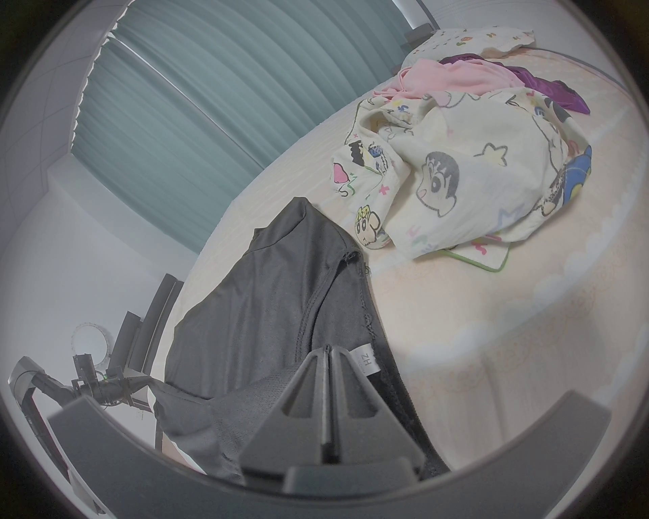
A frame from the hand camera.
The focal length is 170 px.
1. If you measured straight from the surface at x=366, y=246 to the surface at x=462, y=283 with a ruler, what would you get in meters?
0.082 m
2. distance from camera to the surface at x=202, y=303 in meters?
0.367 m
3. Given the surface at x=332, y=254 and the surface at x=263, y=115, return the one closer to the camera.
the surface at x=332, y=254
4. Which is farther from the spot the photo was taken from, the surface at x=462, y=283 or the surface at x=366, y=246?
the surface at x=366, y=246
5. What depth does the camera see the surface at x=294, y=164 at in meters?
0.570 m
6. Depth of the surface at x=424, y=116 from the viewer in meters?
0.108 m
